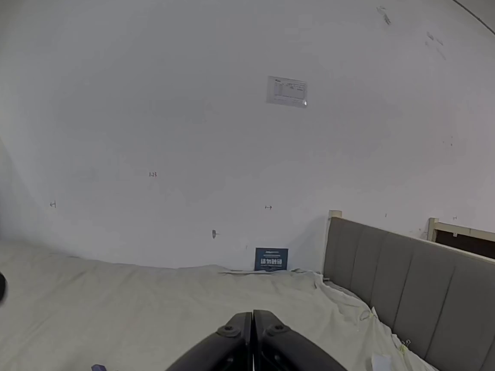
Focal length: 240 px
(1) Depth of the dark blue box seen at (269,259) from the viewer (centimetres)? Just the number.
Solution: 129.8
